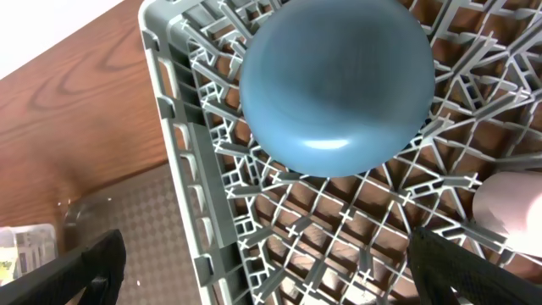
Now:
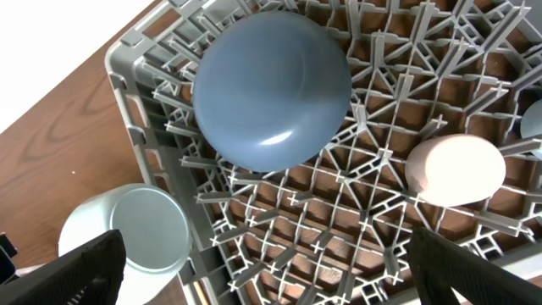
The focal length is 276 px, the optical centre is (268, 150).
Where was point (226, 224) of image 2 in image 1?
[249, 220]
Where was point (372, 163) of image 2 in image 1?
[432, 185]
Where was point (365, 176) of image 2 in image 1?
[421, 197]
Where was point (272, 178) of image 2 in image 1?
[309, 179]
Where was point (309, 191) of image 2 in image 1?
[352, 203]
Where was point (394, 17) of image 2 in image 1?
[490, 18]
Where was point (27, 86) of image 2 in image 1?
[42, 28]
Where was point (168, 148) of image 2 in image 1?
[196, 126]
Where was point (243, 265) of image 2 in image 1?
[261, 268]
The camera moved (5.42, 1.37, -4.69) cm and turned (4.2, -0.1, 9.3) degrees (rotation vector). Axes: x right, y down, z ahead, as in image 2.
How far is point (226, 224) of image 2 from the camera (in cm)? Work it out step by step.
Match in image 1: (249, 220)
Lens distortion: small
With the camera's turn undone = (249, 220) rotated by (-4.2, 0.1, -9.3) degrees = (263, 244)
Parallax in x = 263 - 226 = 37 px
Pixels from centre = 263 - 268 = -5 px
Depth = (focal length · move right - pixels from centre · move ahead) / parallax = (276 · 5.42 - (-5) · (-4.69)) / 37 = (1495.92 - 23.45) / 37 = 1472.47 / 37 = 39.8 cm
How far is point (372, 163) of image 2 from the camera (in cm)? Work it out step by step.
Match in image 1: (432, 185)
Lens distortion: small
With the camera's turn undone = (432, 185) rotated by (-4.2, 0.1, -9.3) degrees = (439, 178)
Parallax in x = 439 - 372 = 67 px
Pixels from centre = 439 - 268 = 171 px
Depth = (focal length · move right - pixels from centre · move ahead) / parallax = (276 · 5.42 - 171 · (-4.69)) / 67 = (1495.92 - (-801.99)) / 67 = 2297.91 / 67 = 34.3 cm
